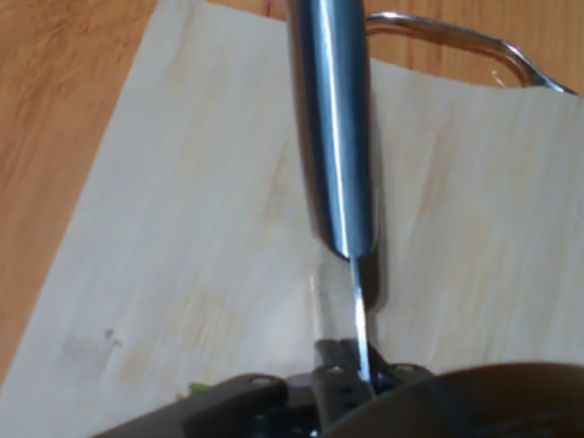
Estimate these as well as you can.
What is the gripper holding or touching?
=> A knife with a shiny metal handle
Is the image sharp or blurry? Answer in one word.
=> Blurry
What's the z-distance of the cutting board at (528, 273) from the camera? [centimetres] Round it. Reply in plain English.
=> I'd say 28 cm.
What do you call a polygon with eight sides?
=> An octagon
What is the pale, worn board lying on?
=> An orange-brown wooden surface
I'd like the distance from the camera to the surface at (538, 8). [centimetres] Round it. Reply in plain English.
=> Estimated at 32 cm.
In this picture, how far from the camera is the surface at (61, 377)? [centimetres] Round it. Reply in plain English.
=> 26 cm, roughly.
